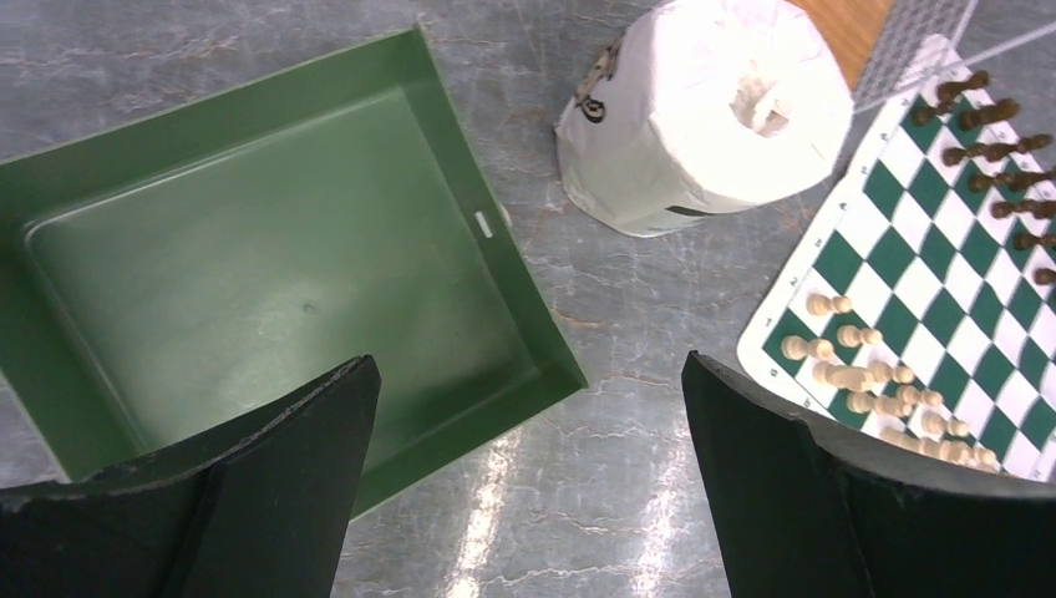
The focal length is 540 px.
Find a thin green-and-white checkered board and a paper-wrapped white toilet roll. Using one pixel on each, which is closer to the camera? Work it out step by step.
Thin green-and-white checkered board: at (903, 248), depth ≈ 41.1 cm
Paper-wrapped white toilet roll: at (705, 121), depth ≈ 22.6 cm
Compare the depths: 22.6 < 41.1
Answer: paper-wrapped white toilet roll
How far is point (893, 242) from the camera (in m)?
0.41
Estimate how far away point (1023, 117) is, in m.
0.47
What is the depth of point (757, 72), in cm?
24.2
